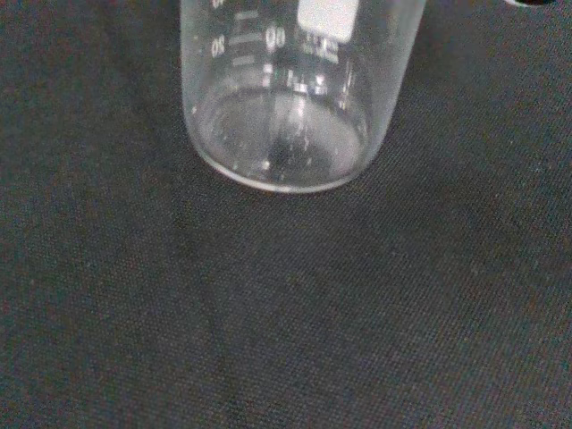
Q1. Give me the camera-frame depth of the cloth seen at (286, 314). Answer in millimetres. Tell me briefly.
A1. I'd say 119mm.

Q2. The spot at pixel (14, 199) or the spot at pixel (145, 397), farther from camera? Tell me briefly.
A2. I think the spot at pixel (14, 199).

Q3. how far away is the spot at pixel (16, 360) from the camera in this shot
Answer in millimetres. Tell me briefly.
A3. Depth: 112mm.

